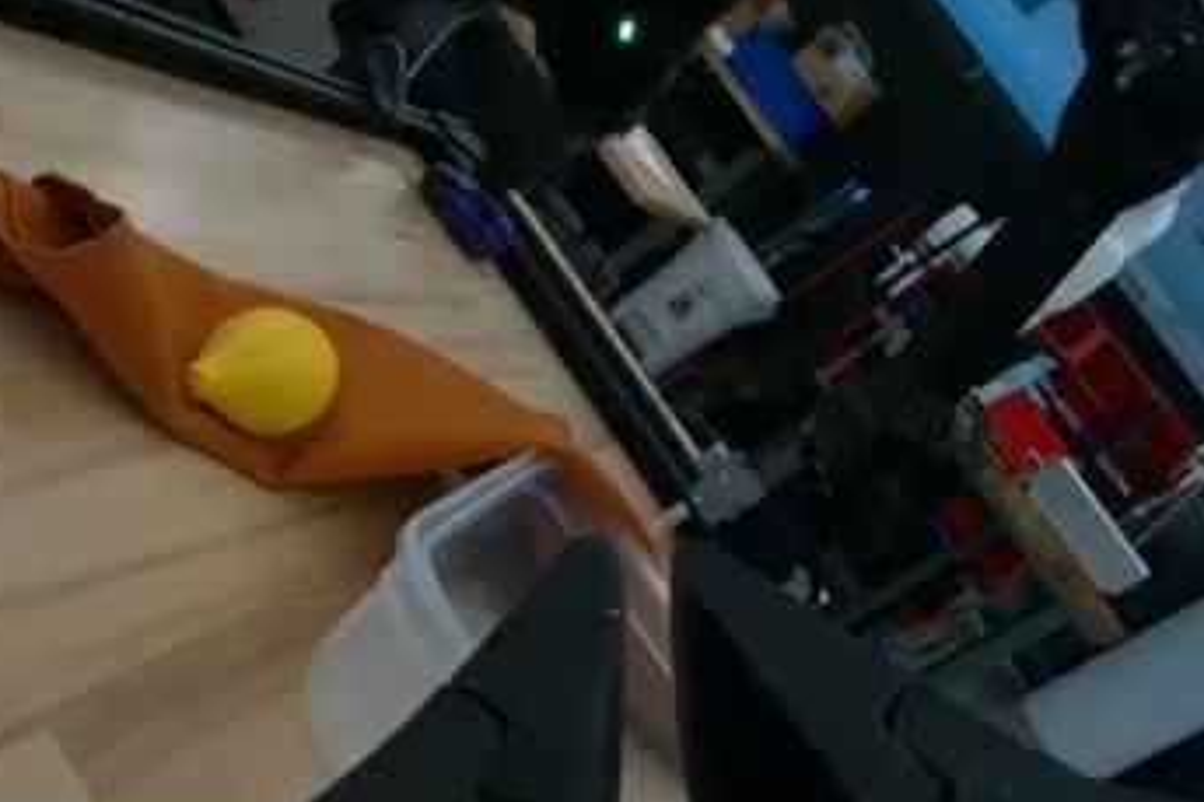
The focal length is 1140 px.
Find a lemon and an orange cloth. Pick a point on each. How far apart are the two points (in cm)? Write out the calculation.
Lemon: at (267, 369), depth ≈ 37.6 cm
Orange cloth: at (33, 239), depth ≈ 31.9 cm
Gap across the image ≈ 6.3 cm
Depth gap = 37.6 − 31.9 = 5.7 cm
Distance = √(gap across the image² + depth gap²) = √(6.3² + 5.7²) = 8.5 cm
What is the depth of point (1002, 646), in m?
2.504
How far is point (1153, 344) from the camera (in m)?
4.398
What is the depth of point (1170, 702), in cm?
451.9
